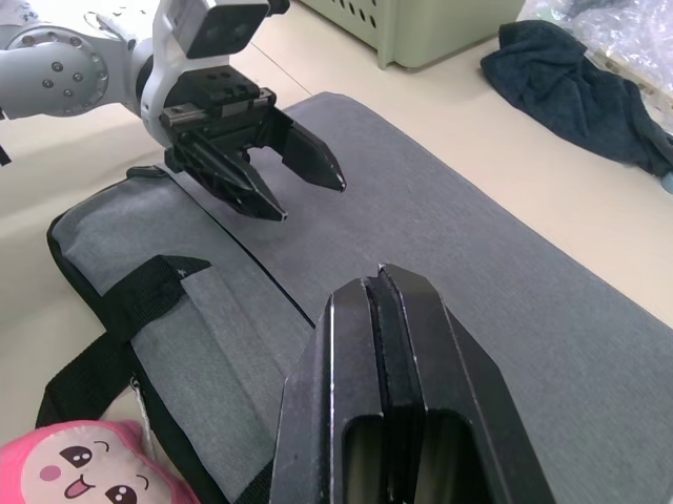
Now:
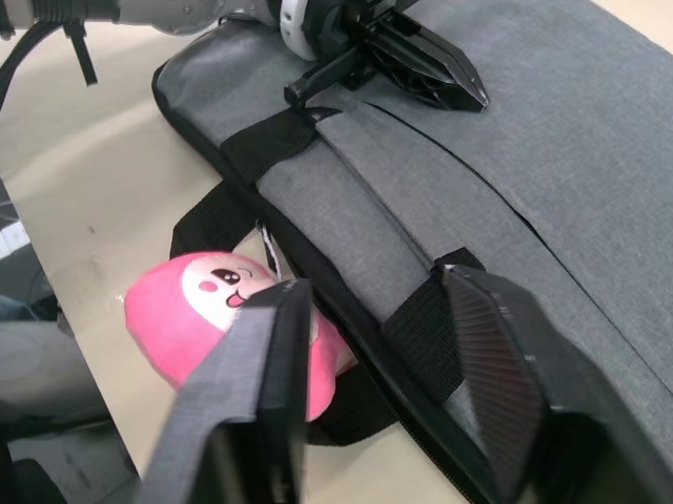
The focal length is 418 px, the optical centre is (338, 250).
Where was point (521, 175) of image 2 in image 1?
hidden
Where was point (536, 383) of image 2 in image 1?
on the gripper
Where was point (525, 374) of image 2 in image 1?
on the gripper
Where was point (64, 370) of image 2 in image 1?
out of view
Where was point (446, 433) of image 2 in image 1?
out of view
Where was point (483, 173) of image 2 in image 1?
hidden
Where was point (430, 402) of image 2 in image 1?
out of view
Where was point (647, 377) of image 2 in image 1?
out of view
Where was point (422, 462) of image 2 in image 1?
out of view
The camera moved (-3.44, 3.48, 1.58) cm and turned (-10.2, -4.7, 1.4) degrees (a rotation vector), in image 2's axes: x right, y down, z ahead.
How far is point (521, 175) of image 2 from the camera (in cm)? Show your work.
Match in image 1: hidden, so can't triangulate
Estimated depth ≈ 23.1 cm
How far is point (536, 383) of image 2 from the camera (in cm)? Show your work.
Match in image 1: it moves with the camera, so can't triangulate
Estimated depth ≈ 6.1 cm
